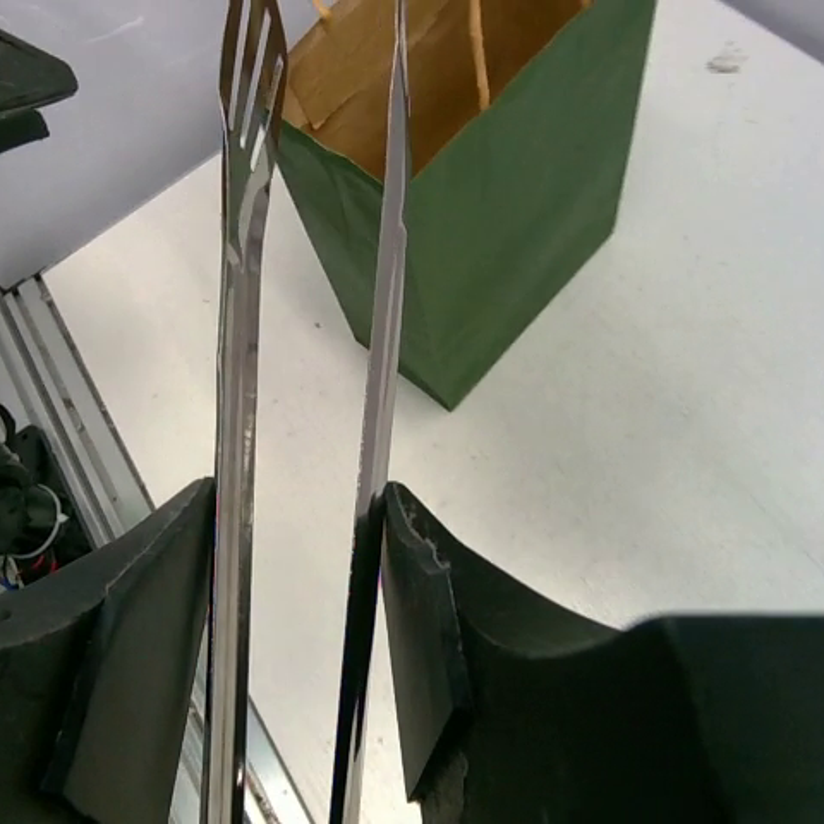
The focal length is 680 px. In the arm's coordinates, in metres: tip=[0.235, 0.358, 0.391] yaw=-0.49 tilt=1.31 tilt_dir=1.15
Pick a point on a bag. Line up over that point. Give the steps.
Bag: at (514, 189)
Going straight down, the gripper lands at: (453, 649)
Offset right in the picture ≈ 0.069 m
Offset up in the picture ≈ 0.226 m
Picture right, in the arm's axes = (cos(yaw), sin(yaw)) = (cos(-0.49), sin(-0.49)) = (0.882, -0.471)
Picture up, in the arm's axes = (-sin(yaw), cos(yaw)) = (0.471, 0.882)
Move = offset right · picture right + offset up · picture up = 0.069 · (0.882, -0.471) + 0.226 · (0.471, 0.882) = (0.167, 0.167) m
Target = tip + move = (0.235, 0.358) + (0.167, 0.167) = (0.402, 0.525) m
Length of the move = √(0.167² + 0.167²) = 0.236 m
Lined up to begin with (within 0.02 m)? 0.236 ≥ 0.02, so no
